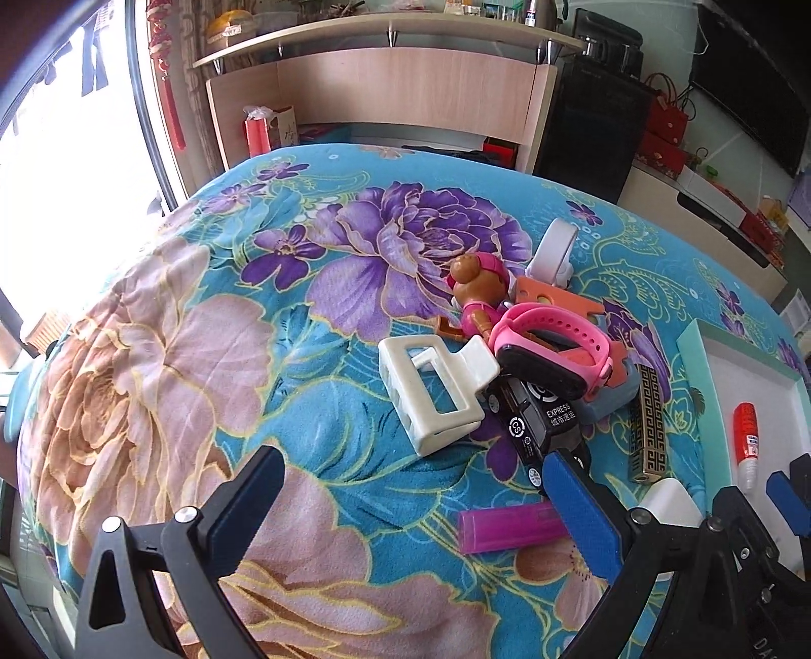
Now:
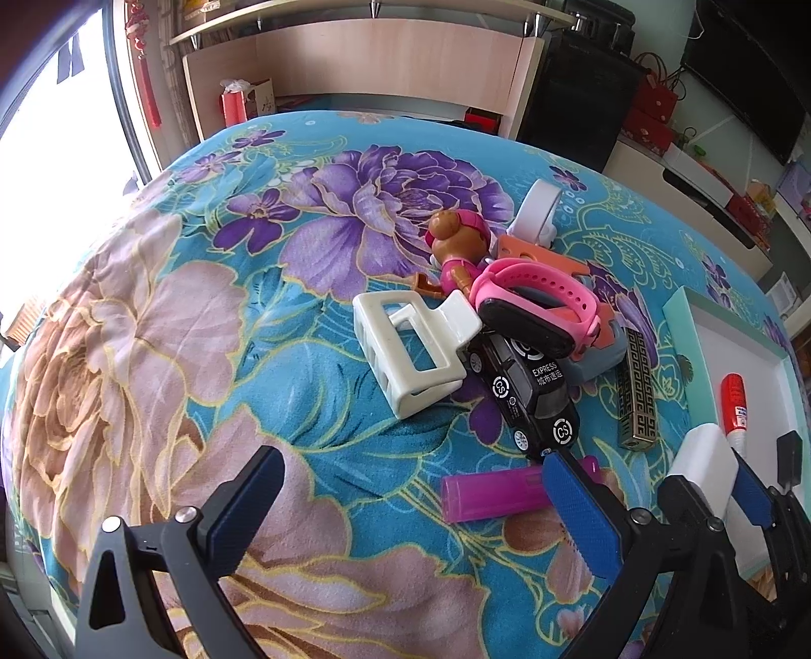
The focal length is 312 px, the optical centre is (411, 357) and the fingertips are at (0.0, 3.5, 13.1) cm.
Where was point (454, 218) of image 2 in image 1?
[475, 263]
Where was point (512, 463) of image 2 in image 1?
[525, 498]
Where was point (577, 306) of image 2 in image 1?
[591, 348]
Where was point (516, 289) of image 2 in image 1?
[533, 332]
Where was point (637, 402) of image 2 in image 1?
[648, 438]
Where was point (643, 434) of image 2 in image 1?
[653, 469]
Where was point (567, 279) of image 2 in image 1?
[582, 321]
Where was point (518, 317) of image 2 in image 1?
[534, 361]
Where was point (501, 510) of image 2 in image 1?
[513, 543]
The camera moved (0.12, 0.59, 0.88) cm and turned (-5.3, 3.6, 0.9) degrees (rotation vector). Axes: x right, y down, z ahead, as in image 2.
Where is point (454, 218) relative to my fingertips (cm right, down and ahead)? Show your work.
Match in image 1: (475, 263)
Lens distortion: too large to triangulate
Depth: about 16.0 cm
Right of the camera: about 2.4 cm
Down from the camera: about -7.7 cm
Offset = (right, down, depth) - fingertips = (2.4, -7.7, 16.0) - (0.0, 3.5, 13.1) = (2.4, -11.2, 2.9) cm
Between the fingers? no
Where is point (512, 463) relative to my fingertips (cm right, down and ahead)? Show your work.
Match in image 1: (525, 498)
Lens distortion: too large to triangulate
Depth: about 13.3 cm
Right of the camera: about 4.6 cm
Down from the camera: about 4.9 cm
Offset = (right, down, depth) - fingertips = (4.6, 4.9, 13.3) - (0.0, 3.5, 13.1) = (4.6, 1.4, 0.2) cm
Between the fingers? maybe
